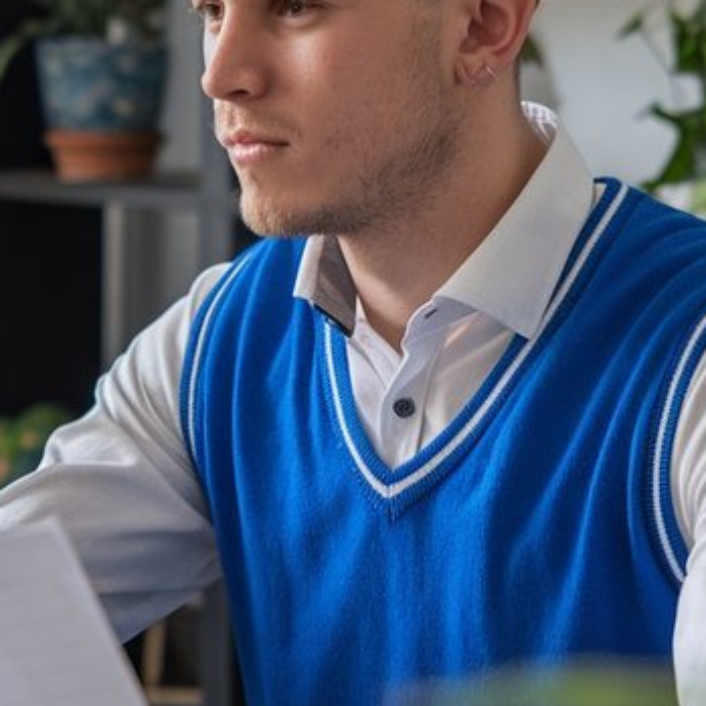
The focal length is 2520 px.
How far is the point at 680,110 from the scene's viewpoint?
2989 millimetres

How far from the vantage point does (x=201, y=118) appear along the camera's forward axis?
3.30 meters

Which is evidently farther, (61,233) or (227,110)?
(61,233)

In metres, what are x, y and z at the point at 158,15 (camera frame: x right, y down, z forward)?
(-0.28, -0.49, 3.67)

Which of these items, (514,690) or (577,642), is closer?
(514,690)

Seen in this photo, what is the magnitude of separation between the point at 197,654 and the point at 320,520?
6.05 feet

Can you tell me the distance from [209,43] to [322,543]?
0.34 meters

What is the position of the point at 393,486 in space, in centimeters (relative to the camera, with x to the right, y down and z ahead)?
(3, 9, 165)

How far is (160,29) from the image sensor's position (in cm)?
363

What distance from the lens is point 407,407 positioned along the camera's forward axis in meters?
1.67

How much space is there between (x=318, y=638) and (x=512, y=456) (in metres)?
0.20

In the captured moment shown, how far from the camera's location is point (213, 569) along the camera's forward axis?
189cm

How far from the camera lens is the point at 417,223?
169 centimetres

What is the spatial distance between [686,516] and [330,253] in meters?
0.35

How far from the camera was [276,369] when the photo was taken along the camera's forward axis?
1.77m

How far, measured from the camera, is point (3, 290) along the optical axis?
365 cm

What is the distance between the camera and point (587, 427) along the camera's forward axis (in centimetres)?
158

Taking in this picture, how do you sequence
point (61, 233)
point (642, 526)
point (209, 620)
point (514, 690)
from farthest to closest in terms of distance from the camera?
point (61, 233), point (209, 620), point (642, 526), point (514, 690)

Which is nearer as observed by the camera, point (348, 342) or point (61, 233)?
point (348, 342)

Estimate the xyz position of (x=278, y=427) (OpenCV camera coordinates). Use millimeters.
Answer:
(-52, 52, 1749)

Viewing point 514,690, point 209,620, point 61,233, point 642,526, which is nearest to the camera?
point 514,690

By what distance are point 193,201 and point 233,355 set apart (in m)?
1.39

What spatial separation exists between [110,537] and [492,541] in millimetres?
322
